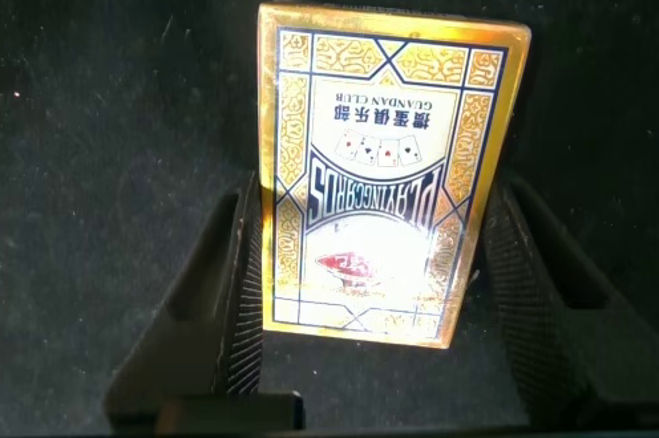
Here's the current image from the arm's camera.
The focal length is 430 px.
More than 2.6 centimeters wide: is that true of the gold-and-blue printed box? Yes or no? Yes.
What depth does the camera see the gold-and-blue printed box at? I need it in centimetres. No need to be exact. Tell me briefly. The estimated depth of the gold-and-blue printed box from the camera is 11 centimeters.
